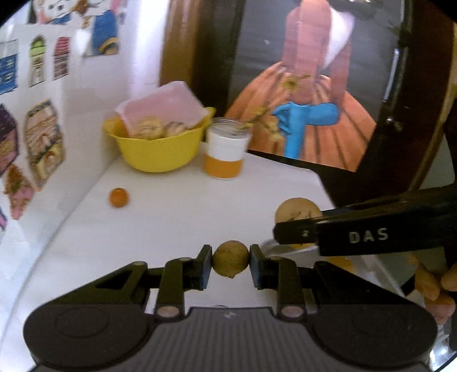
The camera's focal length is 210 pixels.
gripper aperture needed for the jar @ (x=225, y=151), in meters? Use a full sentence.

The breadth of the jar @ (x=225, y=151) is about 0.075 meters.

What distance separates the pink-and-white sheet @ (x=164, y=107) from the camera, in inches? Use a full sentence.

The distance between the lens and the pink-and-white sheet @ (x=164, y=107) is 14.1 inches.

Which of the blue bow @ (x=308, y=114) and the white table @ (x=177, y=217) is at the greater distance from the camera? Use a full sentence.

Measured from the camera, the farther of the blue bow @ (x=308, y=114) and the white table @ (x=177, y=217) is the blue bow.

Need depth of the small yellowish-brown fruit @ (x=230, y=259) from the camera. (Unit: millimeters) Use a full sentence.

From the lens, the small yellowish-brown fruit @ (x=230, y=259) is about 140 millimeters away.

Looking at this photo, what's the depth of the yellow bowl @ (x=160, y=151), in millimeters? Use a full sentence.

The range from the camera to the yellow bowl @ (x=160, y=151) is 334 millimeters.

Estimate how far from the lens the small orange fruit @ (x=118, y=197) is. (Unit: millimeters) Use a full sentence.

The z-distance from the camera to the small orange fruit @ (x=118, y=197) is 300 millimeters.

